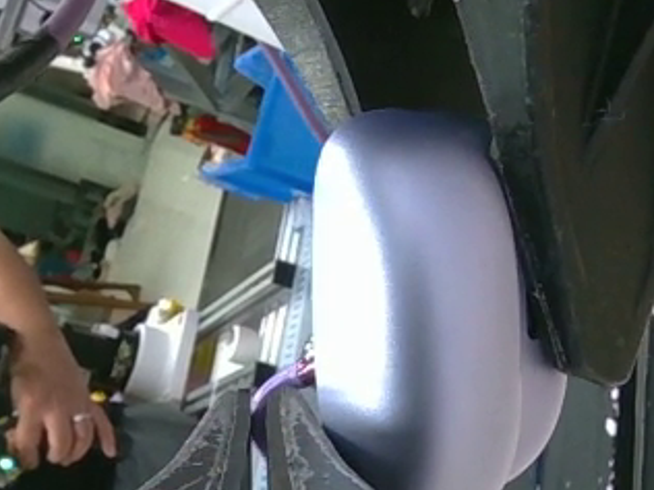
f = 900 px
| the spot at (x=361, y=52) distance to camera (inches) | 6 |
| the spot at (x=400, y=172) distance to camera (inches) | 5 |
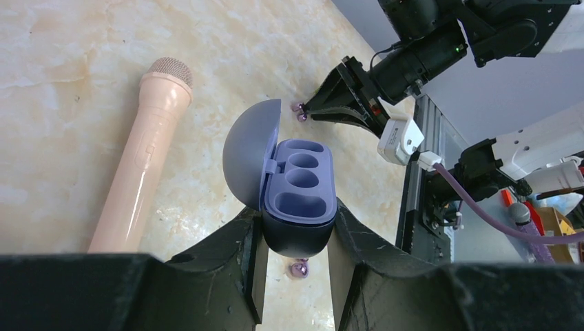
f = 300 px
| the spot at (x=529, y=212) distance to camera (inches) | 34 |
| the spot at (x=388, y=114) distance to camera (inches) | 14 |
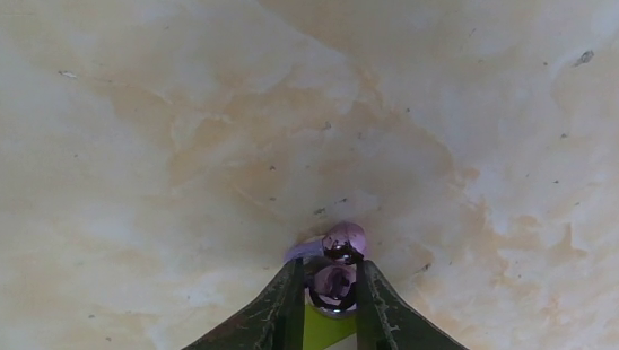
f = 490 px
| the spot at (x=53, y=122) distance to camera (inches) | 4 |
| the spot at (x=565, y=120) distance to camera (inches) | 6 |
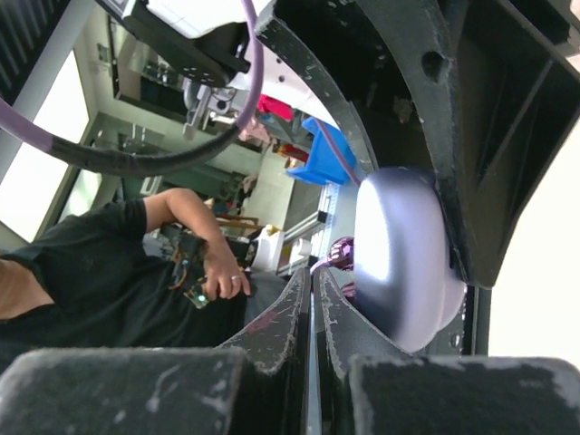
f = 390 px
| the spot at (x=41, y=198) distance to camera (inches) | 186 |
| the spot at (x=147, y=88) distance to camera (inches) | 205 |
